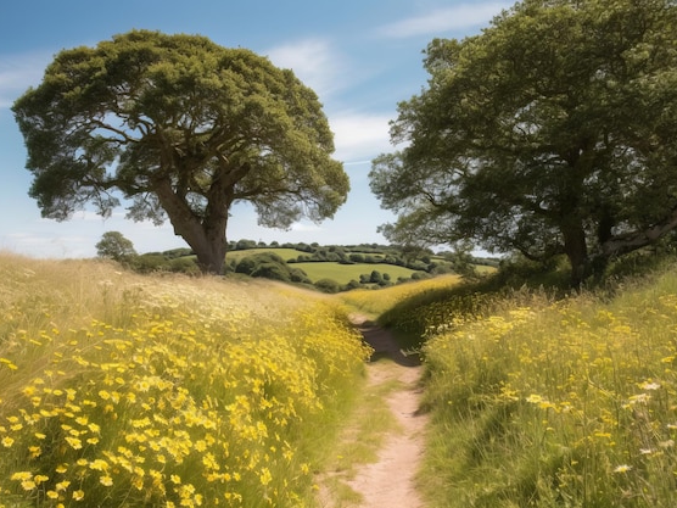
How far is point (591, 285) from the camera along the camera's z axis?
13.7m

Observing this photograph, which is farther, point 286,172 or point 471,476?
point 286,172

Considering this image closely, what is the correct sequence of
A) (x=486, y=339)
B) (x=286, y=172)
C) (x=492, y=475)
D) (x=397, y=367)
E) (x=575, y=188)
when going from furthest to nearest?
1. (x=286, y=172)
2. (x=575, y=188)
3. (x=397, y=367)
4. (x=486, y=339)
5. (x=492, y=475)

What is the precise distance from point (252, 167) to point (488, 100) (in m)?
11.6

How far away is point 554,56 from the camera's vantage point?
14.8 meters

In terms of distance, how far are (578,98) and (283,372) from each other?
46.6 feet

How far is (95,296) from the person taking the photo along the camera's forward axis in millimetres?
6246

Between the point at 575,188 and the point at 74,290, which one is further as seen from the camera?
the point at 575,188

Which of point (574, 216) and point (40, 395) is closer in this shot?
point (40, 395)

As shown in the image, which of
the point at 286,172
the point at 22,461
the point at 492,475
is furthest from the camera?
the point at 286,172

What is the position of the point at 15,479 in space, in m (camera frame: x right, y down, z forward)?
(-1.95, 1.36, 2.71)

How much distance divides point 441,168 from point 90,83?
15.2 meters

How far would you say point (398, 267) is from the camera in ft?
216

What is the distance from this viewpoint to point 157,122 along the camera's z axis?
1830 centimetres

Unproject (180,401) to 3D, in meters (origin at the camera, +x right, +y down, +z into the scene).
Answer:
(-1.38, 1.29, 3.92)

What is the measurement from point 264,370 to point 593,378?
378 centimetres

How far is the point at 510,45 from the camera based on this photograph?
14.9 meters

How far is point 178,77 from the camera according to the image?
1735 centimetres

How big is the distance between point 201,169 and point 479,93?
15.8m

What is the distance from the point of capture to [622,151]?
1527 cm

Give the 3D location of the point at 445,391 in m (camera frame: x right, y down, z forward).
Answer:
(1.81, 2.34, 7.47)

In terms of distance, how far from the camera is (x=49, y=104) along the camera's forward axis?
18762 mm

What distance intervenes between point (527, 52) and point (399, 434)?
13.5m
